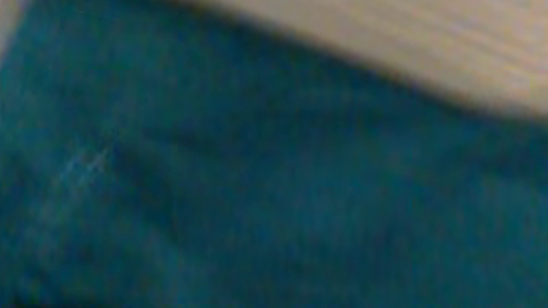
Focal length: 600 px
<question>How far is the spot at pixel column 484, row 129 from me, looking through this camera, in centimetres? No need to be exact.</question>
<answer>The camera is 31 cm from the spot at pixel column 484, row 129.</answer>
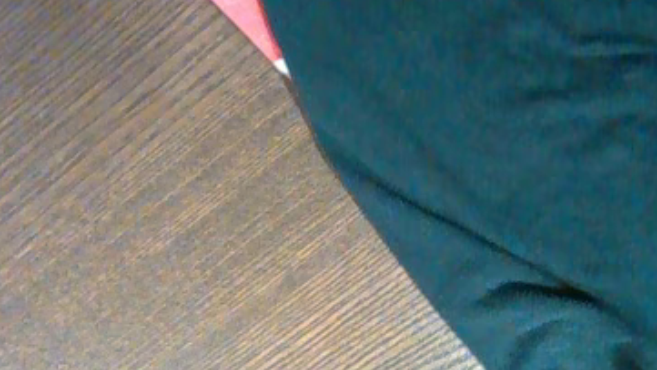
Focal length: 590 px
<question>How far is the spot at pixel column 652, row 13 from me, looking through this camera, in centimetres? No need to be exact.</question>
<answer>The camera is 23 cm from the spot at pixel column 652, row 13.</answer>
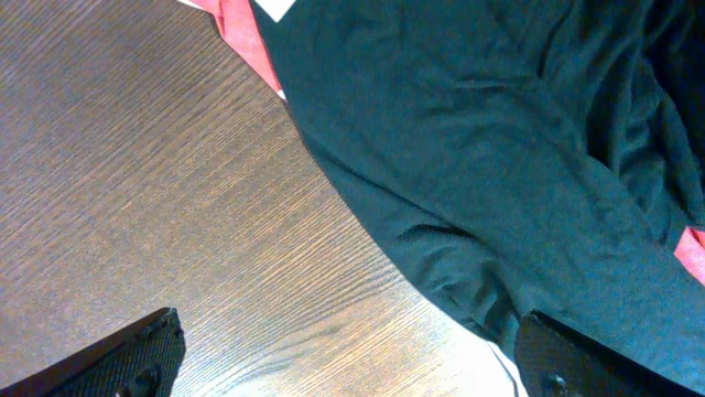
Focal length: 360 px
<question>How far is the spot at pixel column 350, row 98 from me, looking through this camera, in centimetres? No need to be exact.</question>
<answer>The camera is 24 cm from the spot at pixel column 350, row 98.</answer>
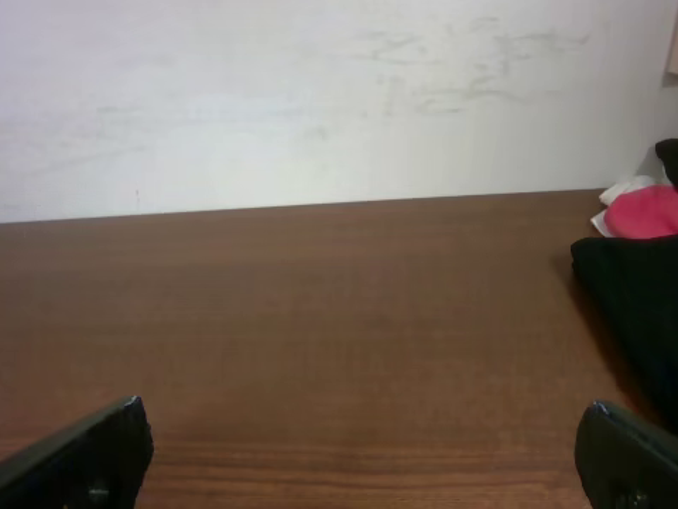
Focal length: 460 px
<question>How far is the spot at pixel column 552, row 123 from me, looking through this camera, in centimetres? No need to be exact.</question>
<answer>The camera is 56 cm from the spot at pixel column 552, row 123.</answer>
